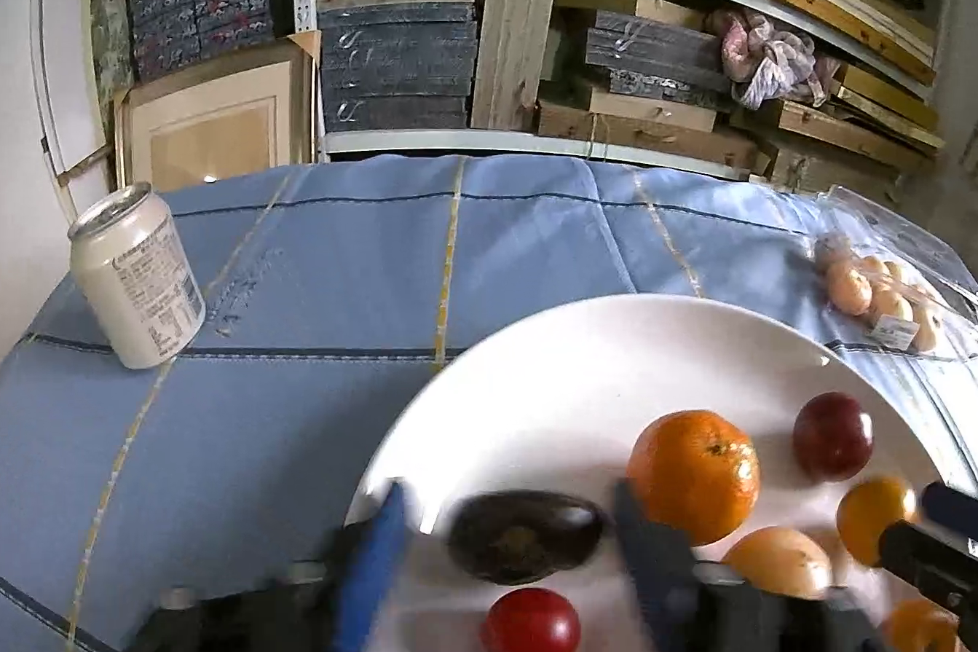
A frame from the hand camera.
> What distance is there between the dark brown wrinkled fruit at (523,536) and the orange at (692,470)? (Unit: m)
0.057 m
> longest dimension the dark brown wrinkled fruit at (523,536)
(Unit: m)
0.040 m
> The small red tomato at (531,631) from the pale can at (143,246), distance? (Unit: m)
0.224 m
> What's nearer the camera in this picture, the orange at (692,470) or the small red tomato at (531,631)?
the small red tomato
